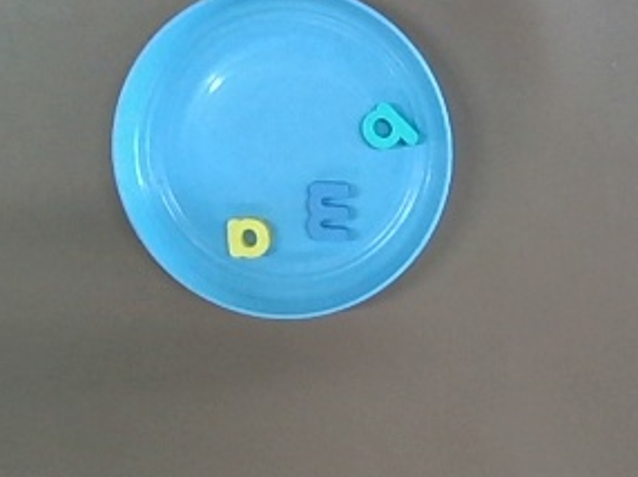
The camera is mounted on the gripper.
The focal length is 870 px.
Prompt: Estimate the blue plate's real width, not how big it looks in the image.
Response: 0.197 meters.

